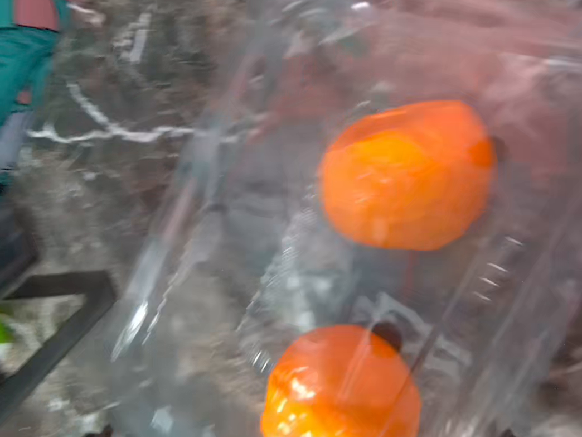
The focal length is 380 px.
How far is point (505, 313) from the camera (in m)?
0.144
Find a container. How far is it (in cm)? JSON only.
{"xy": [249, 274], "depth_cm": 20.7}
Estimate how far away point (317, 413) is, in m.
0.128
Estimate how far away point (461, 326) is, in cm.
15.1
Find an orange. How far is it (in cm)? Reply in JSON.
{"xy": [342, 411], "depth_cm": 12.7}
